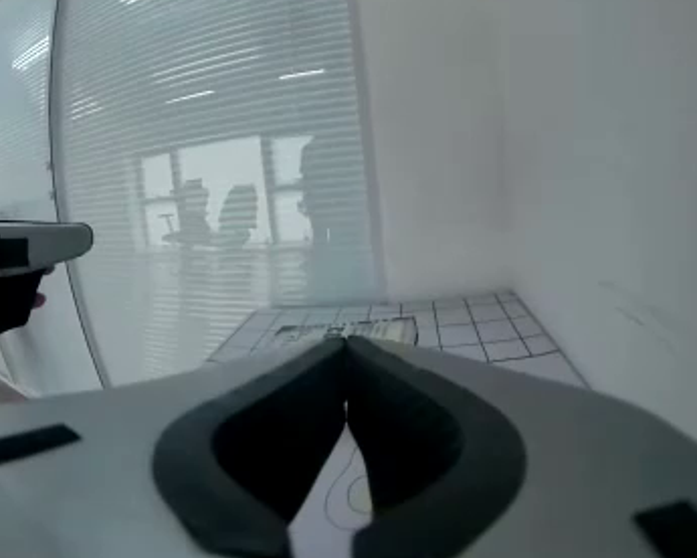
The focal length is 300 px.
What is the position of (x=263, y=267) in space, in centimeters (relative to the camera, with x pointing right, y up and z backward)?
(-20.1, 2.2, -72.0)

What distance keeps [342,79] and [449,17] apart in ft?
0.86

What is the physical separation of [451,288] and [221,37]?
0.79 m

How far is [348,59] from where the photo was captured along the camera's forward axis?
1.688 feet

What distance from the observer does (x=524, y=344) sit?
47.1 centimetres

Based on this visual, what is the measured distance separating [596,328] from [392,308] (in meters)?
0.40

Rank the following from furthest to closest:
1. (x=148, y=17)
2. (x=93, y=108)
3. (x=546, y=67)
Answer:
(x=93, y=108) → (x=148, y=17) → (x=546, y=67)

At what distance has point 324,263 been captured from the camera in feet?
2.27

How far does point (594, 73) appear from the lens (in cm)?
23.0

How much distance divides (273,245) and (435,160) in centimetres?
40.5

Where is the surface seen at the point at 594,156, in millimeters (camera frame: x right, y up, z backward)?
(292, 125, -279)

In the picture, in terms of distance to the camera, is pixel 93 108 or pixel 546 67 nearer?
pixel 546 67

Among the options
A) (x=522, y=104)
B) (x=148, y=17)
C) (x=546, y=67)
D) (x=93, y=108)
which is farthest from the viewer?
(x=93, y=108)

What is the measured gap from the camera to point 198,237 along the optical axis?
72.1cm

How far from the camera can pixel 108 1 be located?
1.659ft

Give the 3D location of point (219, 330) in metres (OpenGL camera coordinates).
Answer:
(-0.344, -0.149, -0.810)

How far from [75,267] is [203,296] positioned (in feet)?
1.83

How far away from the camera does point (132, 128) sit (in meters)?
0.64

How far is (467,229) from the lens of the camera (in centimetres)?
60.8

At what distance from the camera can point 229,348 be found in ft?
1.96

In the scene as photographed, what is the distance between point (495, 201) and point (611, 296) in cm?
33.5

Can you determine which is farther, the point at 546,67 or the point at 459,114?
the point at 459,114

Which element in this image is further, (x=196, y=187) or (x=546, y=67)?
(x=196, y=187)
